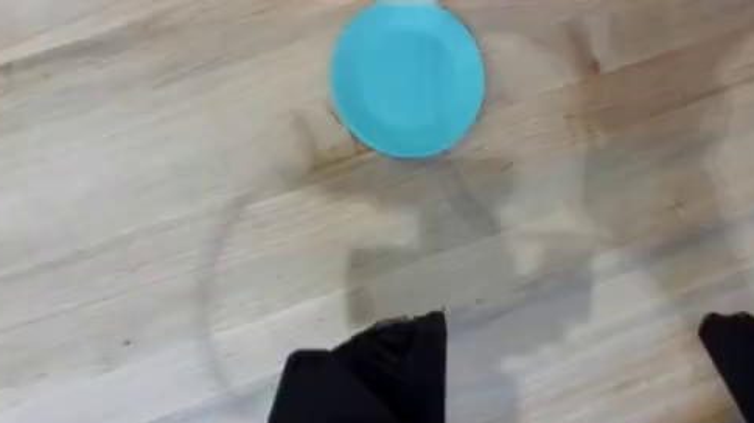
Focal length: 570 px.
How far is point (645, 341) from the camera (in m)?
0.481
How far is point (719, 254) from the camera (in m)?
0.479
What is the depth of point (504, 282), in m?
0.460
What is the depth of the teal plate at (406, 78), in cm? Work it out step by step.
Actual size ≈ 11.5 cm
Edge pixels: (330, 79), (484, 79)
Apparent size = 484 - 330 = 154 px
Distance = focal length * actual size / apparent size = 570 * 11.5 / 154 = 42.6 cm
